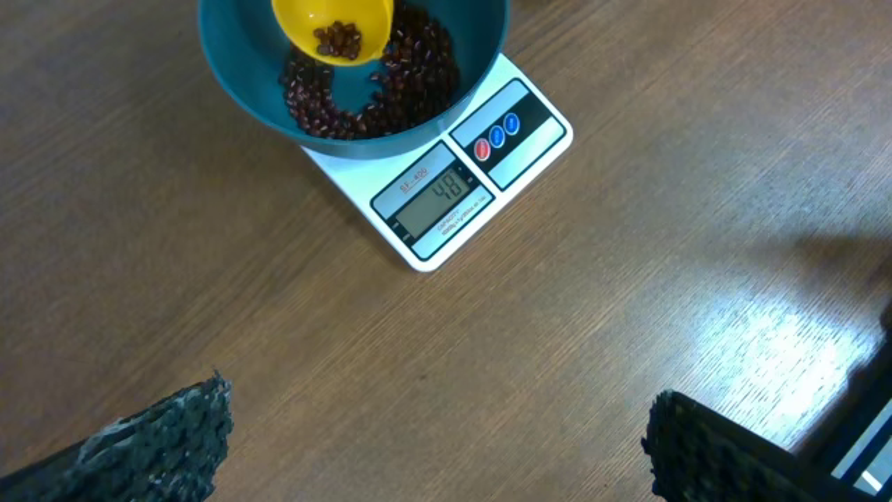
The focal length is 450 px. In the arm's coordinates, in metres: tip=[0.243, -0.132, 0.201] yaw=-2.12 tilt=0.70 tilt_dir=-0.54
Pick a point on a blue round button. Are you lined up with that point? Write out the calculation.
Blue round button: pixel (496, 135)
Where the gripper would land if lowered straight down: (447, 379)
Gap right in the picture ~ 0.034 m
Gap up in the picture ~ 0.167 m
Picture right, in the arm's axes = (cos(yaw), sin(yaw)) = (cos(-2.12), sin(-2.12)) = (-0.522, -0.853)
Picture up, in the arm's axes = (-sin(yaw), cos(yaw)) = (0.853, -0.522)
Move = gap right * picture right + gap up * picture up = 0.034 * (-0.522, -0.853) + 0.167 * (0.853, -0.522) = (0.125, -0.116) m
Target = tip + move = (0.243, -0.132) + (0.125, -0.116) = (0.368, -0.248) m
Length of the move = sqrt(0.125**2 + (-0.116)**2) = 0.171 m
Lined up (within 0.02 m)? 0.171 >= 0.02, so no
